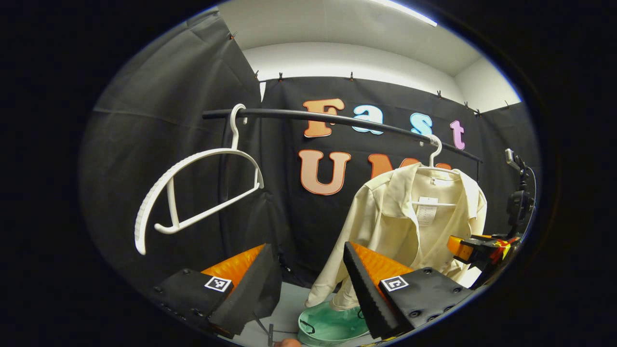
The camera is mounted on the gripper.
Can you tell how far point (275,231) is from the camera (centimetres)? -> Approx. 111.9cm.
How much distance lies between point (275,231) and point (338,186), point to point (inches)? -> Approx. 24.4in.
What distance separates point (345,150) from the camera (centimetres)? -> Approx. 99.0cm.
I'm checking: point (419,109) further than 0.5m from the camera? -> Yes.
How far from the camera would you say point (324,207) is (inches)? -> Approx. 41.7in.
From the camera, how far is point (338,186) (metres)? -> Approx. 1.012m.
